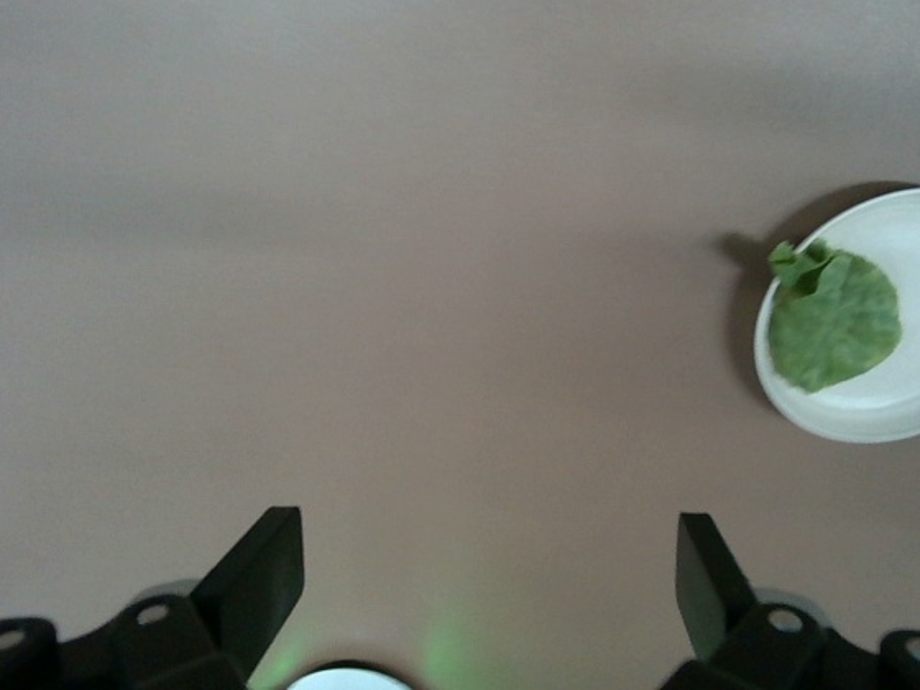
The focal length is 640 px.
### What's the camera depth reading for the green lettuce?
463 mm

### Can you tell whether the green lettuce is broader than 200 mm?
no

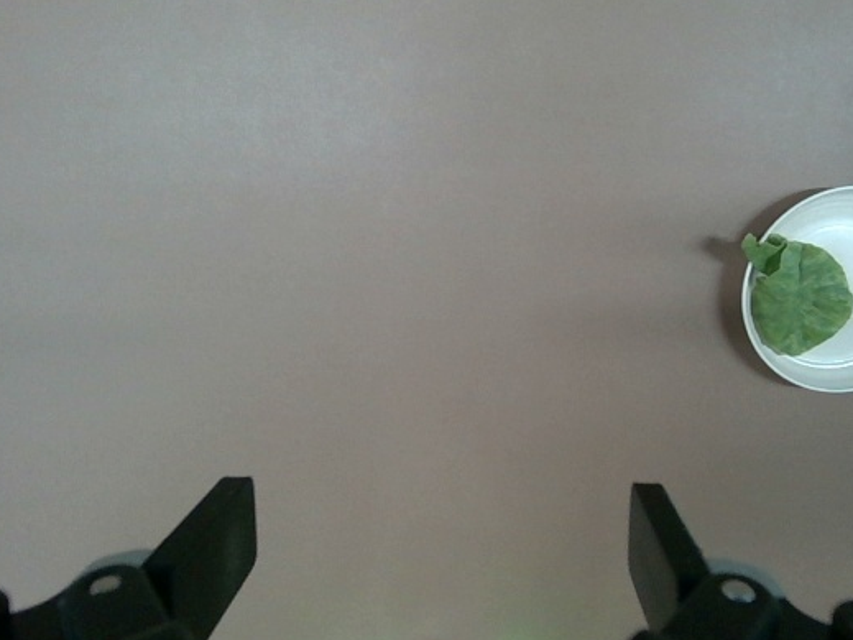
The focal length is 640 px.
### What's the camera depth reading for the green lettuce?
608 mm

